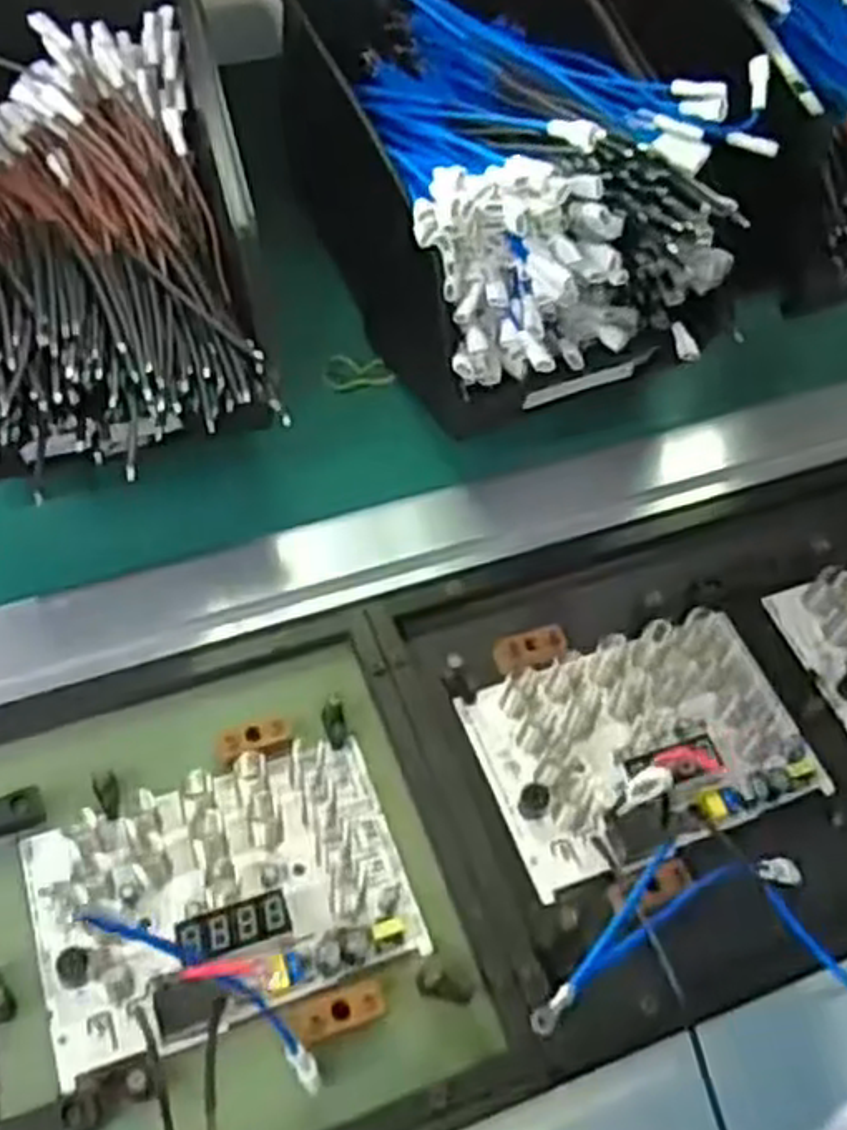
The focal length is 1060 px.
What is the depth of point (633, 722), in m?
0.443
